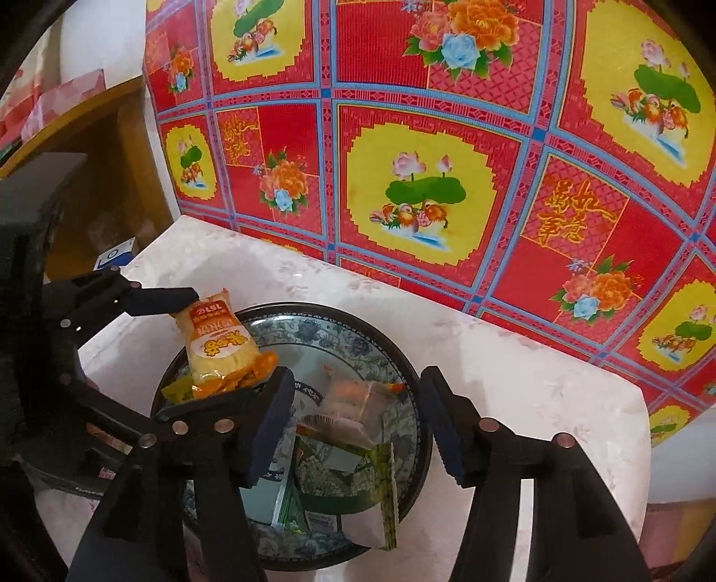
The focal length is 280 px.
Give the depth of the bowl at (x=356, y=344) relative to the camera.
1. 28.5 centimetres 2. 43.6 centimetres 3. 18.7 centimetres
3.
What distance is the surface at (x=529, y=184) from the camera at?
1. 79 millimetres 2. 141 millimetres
2.
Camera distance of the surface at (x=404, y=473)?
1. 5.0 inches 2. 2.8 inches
1.
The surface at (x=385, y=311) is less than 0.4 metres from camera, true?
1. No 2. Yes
2.
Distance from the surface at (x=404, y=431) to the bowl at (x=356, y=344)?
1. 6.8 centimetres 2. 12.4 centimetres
1.
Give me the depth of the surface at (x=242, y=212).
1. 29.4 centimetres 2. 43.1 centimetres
1.
